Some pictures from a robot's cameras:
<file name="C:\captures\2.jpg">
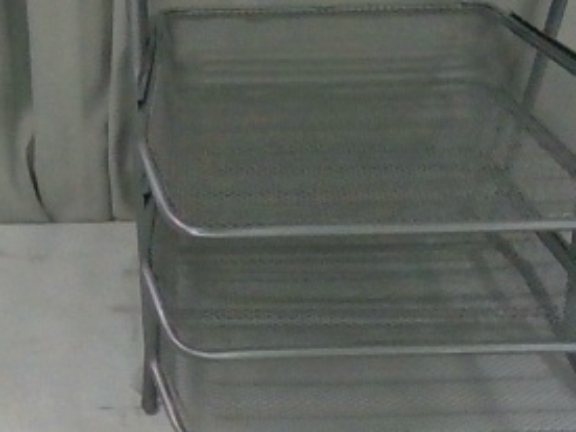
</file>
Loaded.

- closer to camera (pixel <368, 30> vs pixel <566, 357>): pixel <566, 357>
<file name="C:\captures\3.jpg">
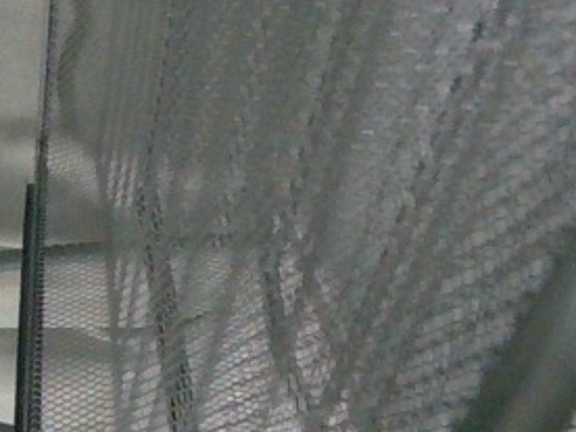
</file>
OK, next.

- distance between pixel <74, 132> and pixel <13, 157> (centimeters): 3.3
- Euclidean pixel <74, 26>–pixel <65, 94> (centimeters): 3.6
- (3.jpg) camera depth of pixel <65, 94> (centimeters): 40.2
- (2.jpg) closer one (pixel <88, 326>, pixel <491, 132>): pixel <88, 326>
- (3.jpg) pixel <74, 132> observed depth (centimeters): 41.4
